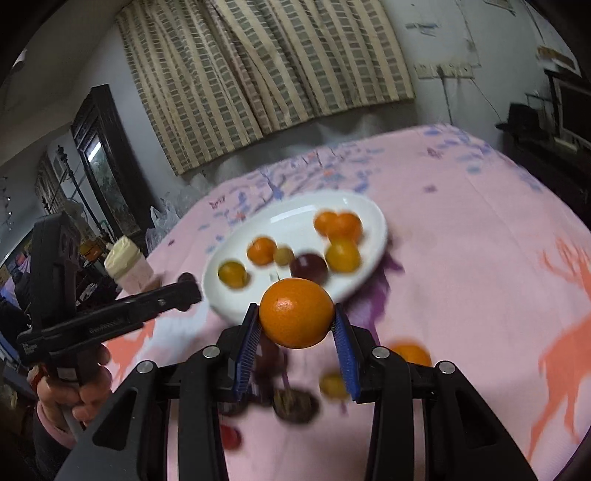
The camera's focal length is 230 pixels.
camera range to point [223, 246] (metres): 0.36
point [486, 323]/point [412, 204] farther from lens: point [412, 204]
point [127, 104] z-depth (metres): 1.01
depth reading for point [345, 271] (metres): 0.24
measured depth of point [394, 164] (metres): 0.45
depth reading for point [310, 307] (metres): 0.11
